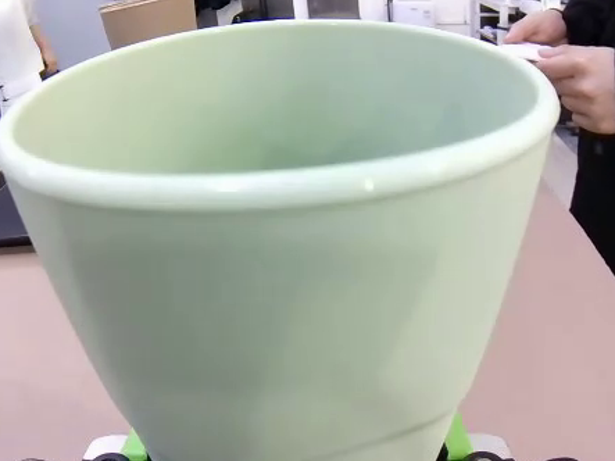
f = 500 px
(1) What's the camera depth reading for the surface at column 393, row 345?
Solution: 0.068 meters from the camera.
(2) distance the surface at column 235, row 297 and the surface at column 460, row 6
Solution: Somewhere around 4.406 meters.
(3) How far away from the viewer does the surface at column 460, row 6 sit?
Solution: About 3.820 meters from the camera.
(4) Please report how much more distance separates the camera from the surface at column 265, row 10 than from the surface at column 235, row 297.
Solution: It's 3.769 meters farther away.
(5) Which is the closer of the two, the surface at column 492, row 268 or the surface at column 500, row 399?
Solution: Closer: the surface at column 492, row 268
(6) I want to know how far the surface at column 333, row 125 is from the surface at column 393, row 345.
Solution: Roughly 0.065 meters in a straight line.
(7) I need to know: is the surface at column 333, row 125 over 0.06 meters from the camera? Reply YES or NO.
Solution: YES.
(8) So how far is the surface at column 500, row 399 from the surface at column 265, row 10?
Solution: Estimated: 4.097 meters.
